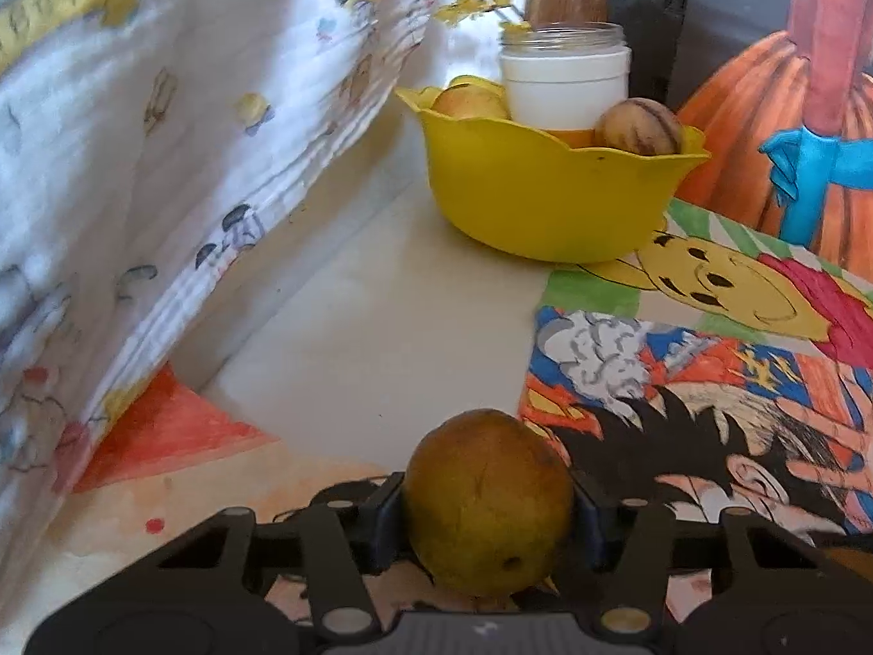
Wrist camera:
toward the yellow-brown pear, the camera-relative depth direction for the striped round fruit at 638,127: closer
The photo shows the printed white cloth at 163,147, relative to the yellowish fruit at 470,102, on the left.
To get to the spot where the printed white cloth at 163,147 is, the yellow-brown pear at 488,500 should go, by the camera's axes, 9.9 centimetres left, 9.9 centimetres up and 0.2 centimetres back.
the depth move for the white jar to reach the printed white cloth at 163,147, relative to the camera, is closer
